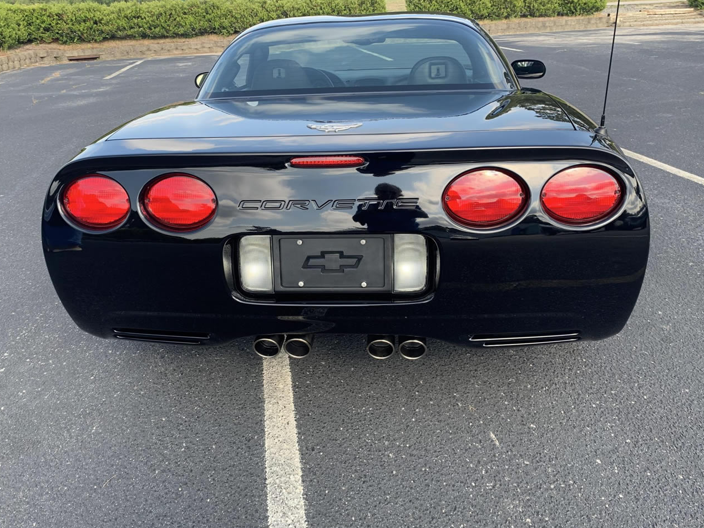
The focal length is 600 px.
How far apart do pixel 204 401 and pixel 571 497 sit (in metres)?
1.34

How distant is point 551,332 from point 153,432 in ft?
4.74

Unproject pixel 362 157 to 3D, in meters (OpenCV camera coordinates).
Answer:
(0.03, -0.32, 1.78)

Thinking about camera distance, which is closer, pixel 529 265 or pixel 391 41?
pixel 529 265

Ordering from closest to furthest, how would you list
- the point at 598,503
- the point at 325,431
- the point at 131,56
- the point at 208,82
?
the point at 598,503 → the point at 325,431 → the point at 208,82 → the point at 131,56

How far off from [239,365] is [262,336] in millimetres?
517

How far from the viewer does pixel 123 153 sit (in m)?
1.91

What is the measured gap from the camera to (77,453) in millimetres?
2036

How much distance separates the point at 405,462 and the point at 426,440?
140 millimetres

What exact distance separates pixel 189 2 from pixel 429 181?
25578mm

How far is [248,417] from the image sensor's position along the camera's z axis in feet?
7.26

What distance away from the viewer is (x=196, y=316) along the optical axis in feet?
6.61

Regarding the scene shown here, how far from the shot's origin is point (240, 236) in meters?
1.86

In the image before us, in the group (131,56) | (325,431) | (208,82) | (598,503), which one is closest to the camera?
(598,503)

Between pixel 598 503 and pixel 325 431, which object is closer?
pixel 598 503

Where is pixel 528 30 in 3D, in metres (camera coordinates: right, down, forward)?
(7.74, -10.23, 26.16)

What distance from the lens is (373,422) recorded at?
7.07 ft

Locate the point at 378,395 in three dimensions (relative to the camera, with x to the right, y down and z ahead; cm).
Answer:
(10, 51, 230)

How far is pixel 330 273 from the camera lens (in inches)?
75.0

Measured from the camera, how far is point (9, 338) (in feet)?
9.21

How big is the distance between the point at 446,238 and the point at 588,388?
0.98 metres

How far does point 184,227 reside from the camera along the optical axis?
74.0 inches
